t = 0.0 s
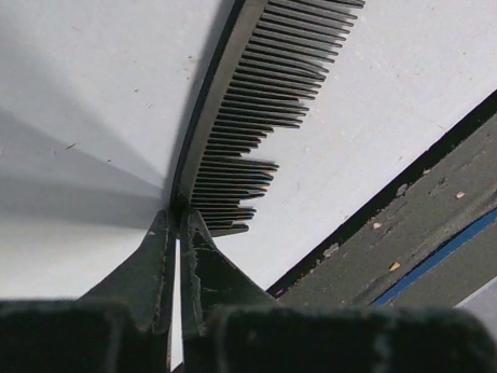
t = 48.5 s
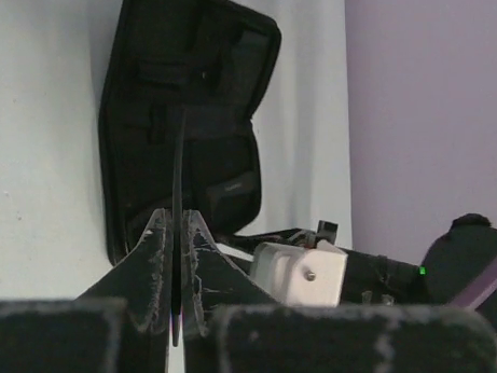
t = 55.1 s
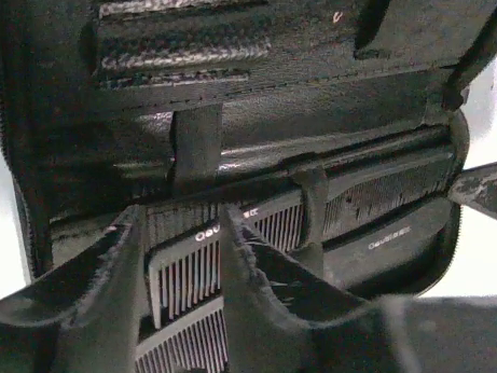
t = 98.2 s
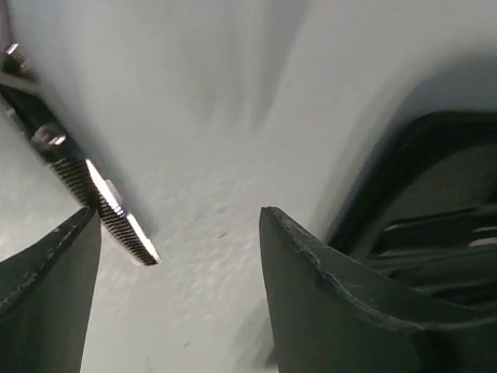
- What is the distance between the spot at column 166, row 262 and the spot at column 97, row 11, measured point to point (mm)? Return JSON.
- {"result_mm": 106}
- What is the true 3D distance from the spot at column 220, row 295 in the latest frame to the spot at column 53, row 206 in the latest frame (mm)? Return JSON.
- {"result_mm": 98}
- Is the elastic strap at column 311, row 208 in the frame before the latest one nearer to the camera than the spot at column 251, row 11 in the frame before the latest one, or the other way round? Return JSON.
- {"result": "spot at column 251, row 11 in the frame before the latest one"}
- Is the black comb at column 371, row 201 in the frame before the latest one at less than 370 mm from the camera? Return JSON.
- {"result": true}
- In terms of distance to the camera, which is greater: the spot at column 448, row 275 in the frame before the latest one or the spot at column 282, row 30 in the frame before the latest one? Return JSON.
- {"result": "spot at column 448, row 275 in the frame before the latest one"}
